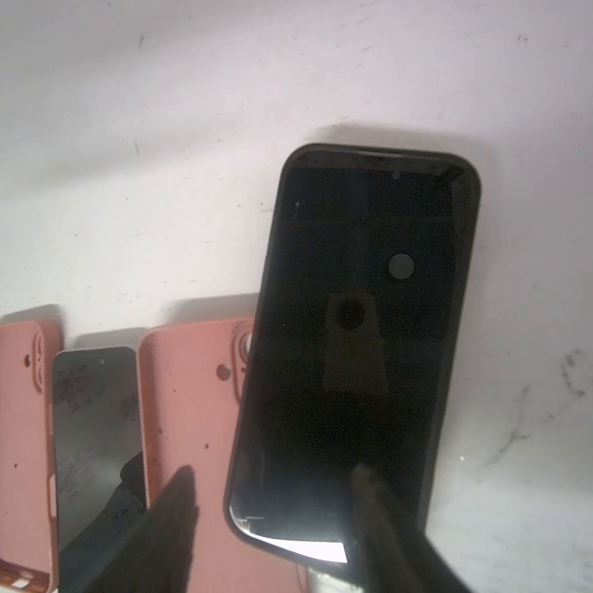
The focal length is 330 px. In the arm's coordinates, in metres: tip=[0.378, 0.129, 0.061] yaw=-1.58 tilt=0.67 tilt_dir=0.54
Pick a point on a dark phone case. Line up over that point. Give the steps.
Dark phone case: at (374, 155)
Going straight down, the gripper lands at: (311, 438)
Gap right in the picture ≈ 0.027 m
Gap up in the picture ≈ 0.107 m
Picture right, in the arm's axes = (cos(yaw), sin(yaw)) = (cos(-1.58), sin(-1.58)) = (-0.009, -1.000)
Picture up, in the arm's axes = (-sin(yaw), cos(yaw)) = (1.000, -0.009)
Move = gap right × picture right + gap up × picture up = 0.027 × (-0.009, -1.000) + 0.107 × (1.000, -0.009) = (0.107, -0.028) m
Target = tip + move = (0.378, 0.129) + (0.107, -0.028) = (0.485, 0.101) m
Length of the move = √(0.107² + (-0.028)²) = 0.111 m
Lined up before the move (within 0.02 m)? 0.111 ≥ 0.02, so no
